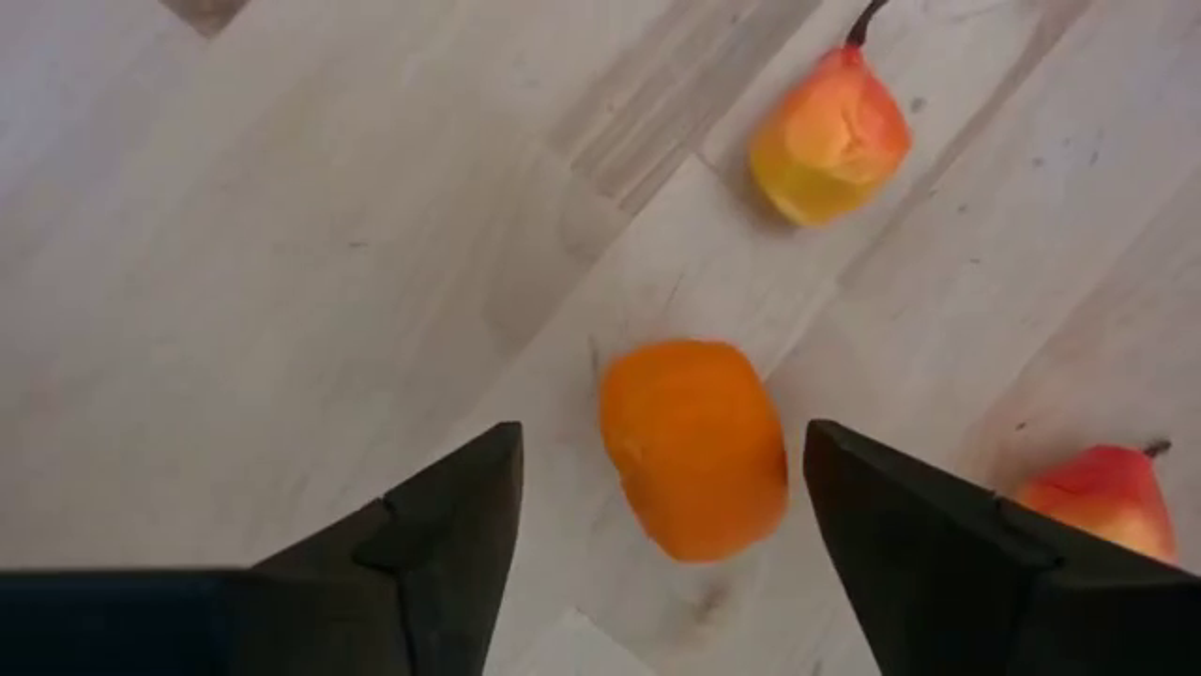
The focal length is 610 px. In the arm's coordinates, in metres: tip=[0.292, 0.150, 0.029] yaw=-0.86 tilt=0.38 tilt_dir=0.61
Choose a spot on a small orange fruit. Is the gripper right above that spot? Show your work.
Small orange fruit: pixel (689, 423)
Spot straight below the gripper: (661, 443)
Offset right in the image ≈ 0.004 m
Offset up in the image ≈ 0.005 m
Image right, in the arm's axes = (cos(yaw), sin(yaw)) = (cos(-0.86), sin(-0.86)) = (0.652, -0.758)
Image up, in the arm's axes = (-sin(yaw), cos(yaw)) = (0.758, 0.652)
Move = offset right × image right + offset up × image up = 0.004 × (0.652, -0.758) + 0.005 × (0.758, 0.652) = (0.006, 0.000) m
Target = tip + move = (0.292, 0.150) + (0.006, 0.000) = (0.298, 0.150) m
Length of the move = √(0.006² + 0.000²) = 0.006 m
Lined up (within 0.02 m)? 0.006 < 0.02, so yes
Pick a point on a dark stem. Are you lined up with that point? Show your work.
Dark stem: pixel (856, 36)
Spot straight below the gripper: (661, 443)
Offset right in the image ≈ 0.049 m
Offset up in the image ≈ 0.089 m
Image right, in the arm's axes = (cos(yaw), sin(yaw)) = (cos(-0.86), sin(-0.86)) = (0.652, -0.758)
Image up, in the arm's axes = (-sin(yaw), cos(yaw)) = (0.758, 0.652)
Move = offset right × image right + offset up × image up = 0.049 × (0.652, -0.758) + 0.089 × (0.758, 0.652) = (0.099, 0.021) m
Target = tip + move = (0.292, 0.150) + (0.099, 0.021) = (0.391, 0.171) m
Length of the move = √(0.099² + 0.021²) = 0.101 m
Lined up (within 0.02 m)? 0.101 ≥ 0.02, so no
